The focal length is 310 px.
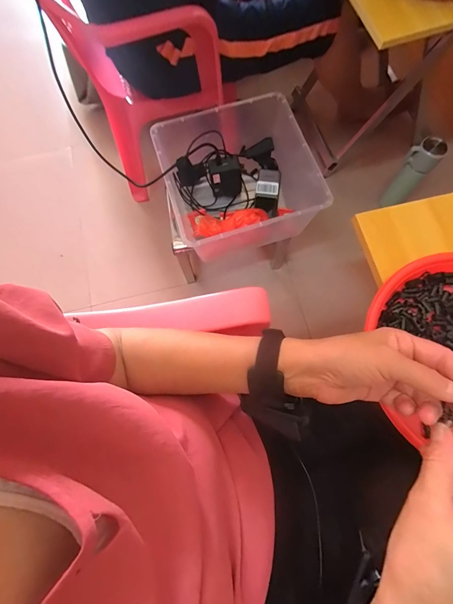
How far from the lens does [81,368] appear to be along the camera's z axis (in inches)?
9.88

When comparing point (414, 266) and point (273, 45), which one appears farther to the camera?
point (273, 45)

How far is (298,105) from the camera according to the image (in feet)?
3.773

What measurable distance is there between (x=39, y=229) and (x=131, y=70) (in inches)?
42.29

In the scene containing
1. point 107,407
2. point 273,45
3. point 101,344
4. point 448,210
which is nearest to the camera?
point 107,407

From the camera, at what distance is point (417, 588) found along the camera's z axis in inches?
7.31

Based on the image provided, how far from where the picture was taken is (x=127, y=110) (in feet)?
2.521

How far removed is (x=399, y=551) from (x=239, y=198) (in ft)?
2.358

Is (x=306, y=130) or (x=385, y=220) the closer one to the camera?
(x=385, y=220)

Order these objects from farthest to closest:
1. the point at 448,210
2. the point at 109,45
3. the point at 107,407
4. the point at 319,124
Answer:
the point at 319,124, the point at 109,45, the point at 448,210, the point at 107,407

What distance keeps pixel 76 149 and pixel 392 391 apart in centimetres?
117.1

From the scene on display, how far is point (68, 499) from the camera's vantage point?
0.175 m

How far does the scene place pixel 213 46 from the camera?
65.2cm

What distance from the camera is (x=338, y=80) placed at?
102.4 centimetres

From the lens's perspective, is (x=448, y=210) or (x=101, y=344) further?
(x=448, y=210)

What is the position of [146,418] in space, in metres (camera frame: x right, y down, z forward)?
(-0.062, 0.089, 0.236)

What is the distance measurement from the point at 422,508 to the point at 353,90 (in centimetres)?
125.7

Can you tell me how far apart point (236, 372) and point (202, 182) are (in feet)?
2.037

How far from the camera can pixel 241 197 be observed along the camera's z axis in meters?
0.778

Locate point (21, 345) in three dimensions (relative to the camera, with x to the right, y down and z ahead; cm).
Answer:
(-13.5, 2.9, 20.3)

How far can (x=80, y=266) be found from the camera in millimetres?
1549

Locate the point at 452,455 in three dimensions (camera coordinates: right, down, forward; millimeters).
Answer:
(159, 108, 217)

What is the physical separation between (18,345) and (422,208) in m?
0.486
